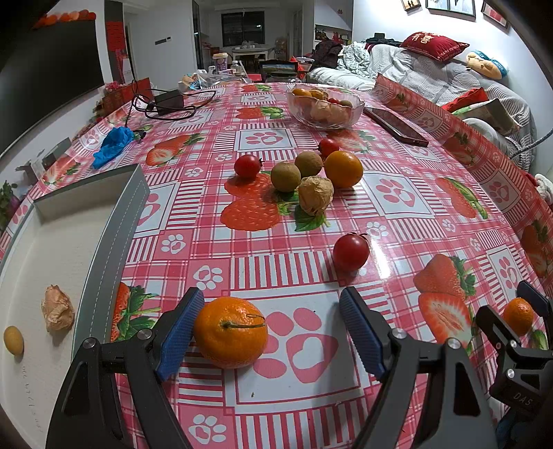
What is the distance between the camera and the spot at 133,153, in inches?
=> 9.9
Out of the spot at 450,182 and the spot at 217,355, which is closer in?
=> spot at 217,355
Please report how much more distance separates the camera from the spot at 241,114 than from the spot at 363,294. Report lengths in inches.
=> 8.0
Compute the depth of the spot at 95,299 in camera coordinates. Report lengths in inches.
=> 3.4
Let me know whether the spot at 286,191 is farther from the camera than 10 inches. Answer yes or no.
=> no
